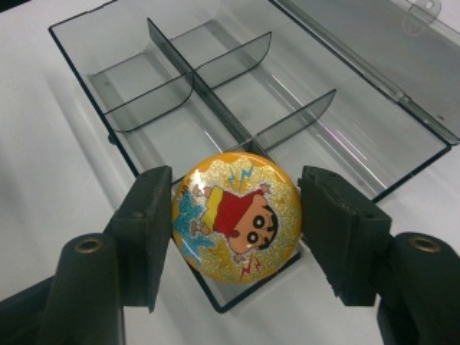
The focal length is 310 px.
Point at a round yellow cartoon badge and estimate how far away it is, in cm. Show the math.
Position in the image: (236, 206)
Endpoints: (237, 153), (237, 282)
Span in the image = 282 - 153 = 129 px
Physical span ≈ 3.7 cm
Distance = focal length · physical span / span in the image = 310 · 3.7 / 129 = 8.9 cm
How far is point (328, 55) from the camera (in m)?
0.21
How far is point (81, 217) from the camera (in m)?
0.17
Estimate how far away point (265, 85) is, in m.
0.20
